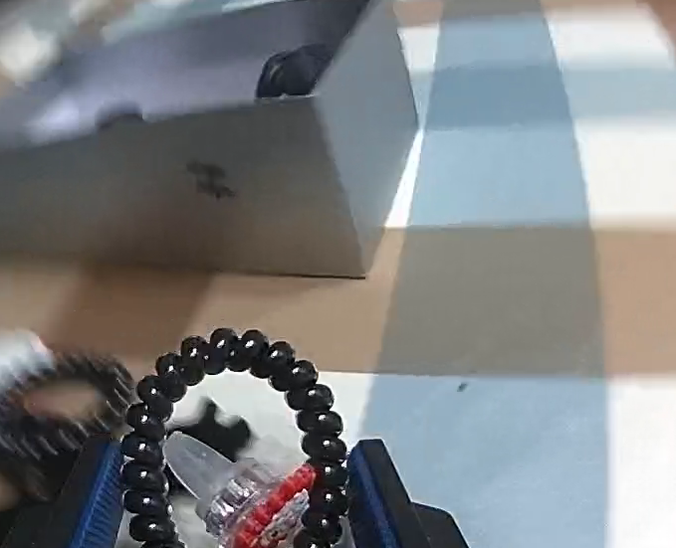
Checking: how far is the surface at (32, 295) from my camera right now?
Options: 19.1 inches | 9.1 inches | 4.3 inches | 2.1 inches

9.1 inches

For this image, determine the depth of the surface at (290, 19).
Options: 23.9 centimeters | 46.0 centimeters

23.9 centimeters

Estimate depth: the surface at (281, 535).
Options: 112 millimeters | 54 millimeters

112 millimeters

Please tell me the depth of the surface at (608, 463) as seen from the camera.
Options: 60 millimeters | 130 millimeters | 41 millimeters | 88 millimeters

130 millimeters

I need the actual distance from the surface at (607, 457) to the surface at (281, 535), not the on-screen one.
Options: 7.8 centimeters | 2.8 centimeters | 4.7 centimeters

7.8 centimeters

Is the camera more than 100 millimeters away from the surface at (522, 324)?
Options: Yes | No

Yes

